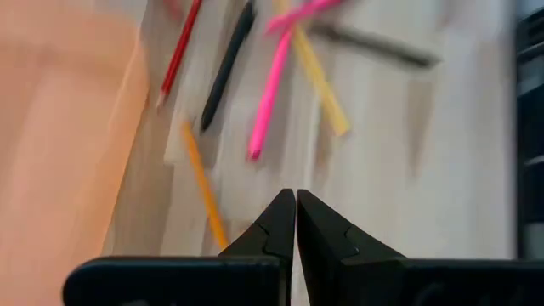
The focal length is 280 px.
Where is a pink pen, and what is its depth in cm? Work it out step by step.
Pixel: (280, 58)
Edges: (252, 159), (287, 30)
Size in pixels = √((287 - 252)² + (159 - 30)²) = 134 px
Real size ≈ 13.4 cm
Depth = focal length × real size / size in pixels = 280 × 13.4 / 134 = 28.0 cm
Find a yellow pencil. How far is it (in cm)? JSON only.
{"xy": [307, 55], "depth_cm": 27.5}
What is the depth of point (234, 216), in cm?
24.1
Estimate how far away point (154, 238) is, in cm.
22.6
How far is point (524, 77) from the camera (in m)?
0.315
